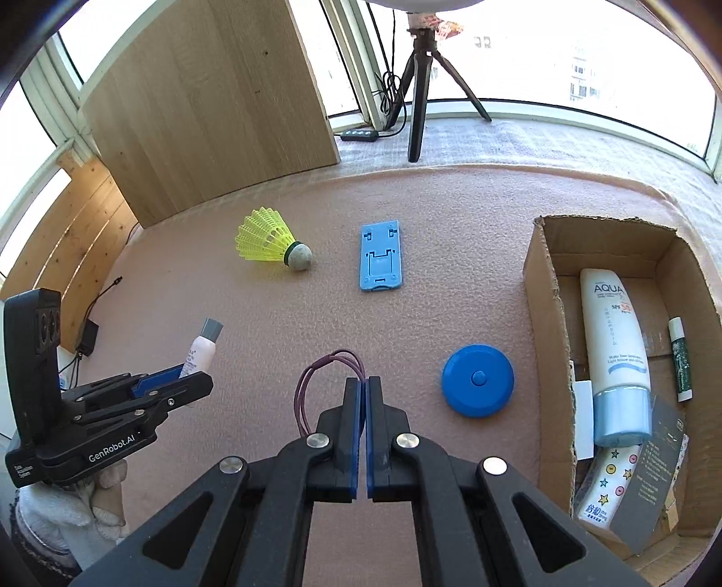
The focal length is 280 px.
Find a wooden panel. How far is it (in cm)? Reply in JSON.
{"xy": [211, 104], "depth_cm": 29.8}
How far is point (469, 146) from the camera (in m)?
0.325
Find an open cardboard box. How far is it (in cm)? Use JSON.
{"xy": [544, 289], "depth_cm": 14.6}
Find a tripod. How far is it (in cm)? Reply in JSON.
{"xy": [423, 80], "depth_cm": 25.7}
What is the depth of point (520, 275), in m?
0.207
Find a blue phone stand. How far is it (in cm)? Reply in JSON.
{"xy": [382, 255], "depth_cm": 24.8}
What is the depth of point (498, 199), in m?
0.255
